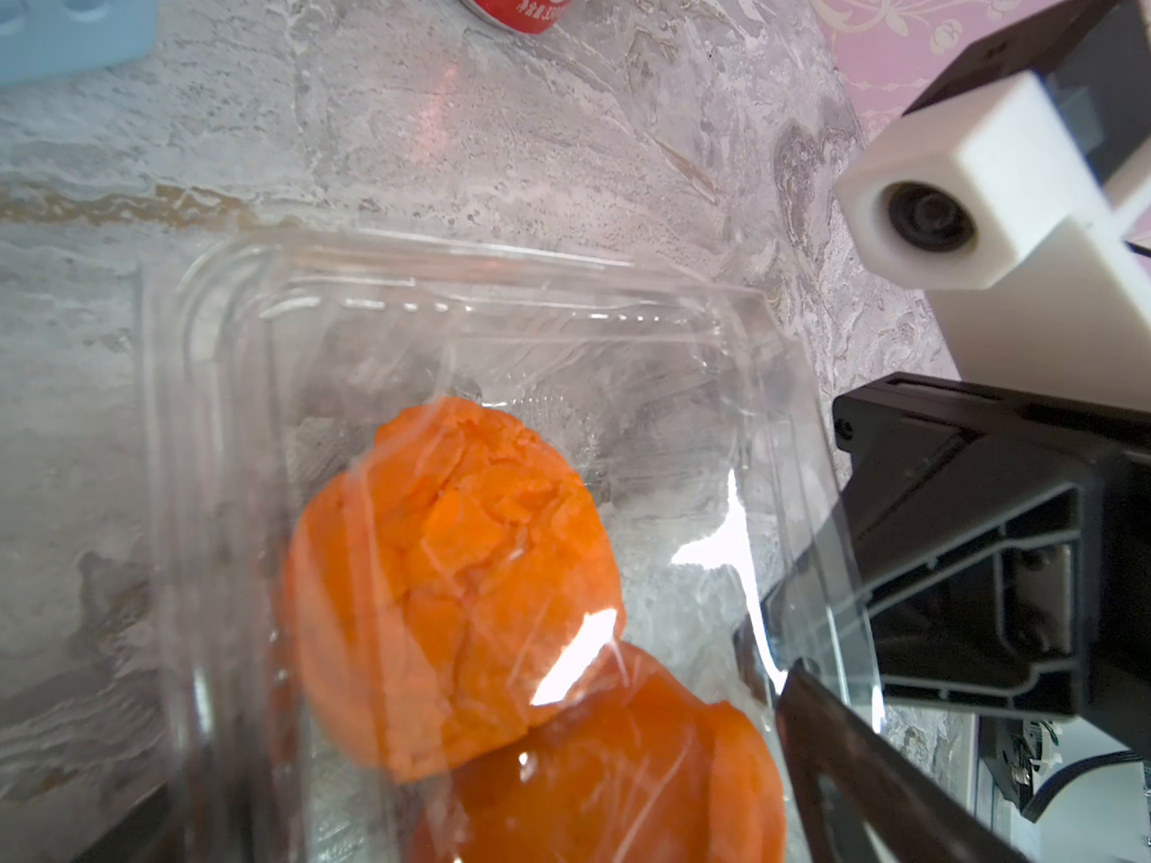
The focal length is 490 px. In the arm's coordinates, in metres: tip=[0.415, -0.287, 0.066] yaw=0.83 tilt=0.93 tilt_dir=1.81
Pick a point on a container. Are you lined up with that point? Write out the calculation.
Container: at (597, 328)
Spot straight below the gripper: (545, 695)
Offset right in the picture ≈ 0.064 m
Offset up in the picture ≈ 0.107 m
Picture right, in the arm's axes = (cos(yaw), sin(yaw)) = (cos(0.83), sin(0.83)) = (0.675, 0.738)
Picture up, in the arm's axes = (-sin(yaw), cos(yaw)) = (-0.738, 0.675)
Move = offset right × picture right + offset up × picture up = 0.064 × (0.675, 0.738) + 0.107 × (-0.738, 0.675) = (-0.036, 0.119) m
New position = tip + move = (0.415, -0.287) + (-0.036, 0.119) = (0.379, -0.168) m
Length of the move = √((-0.036)² + 0.119²) = 0.124 m
Lined up (within 0.02 m)? 0.124 ≥ 0.02, so no
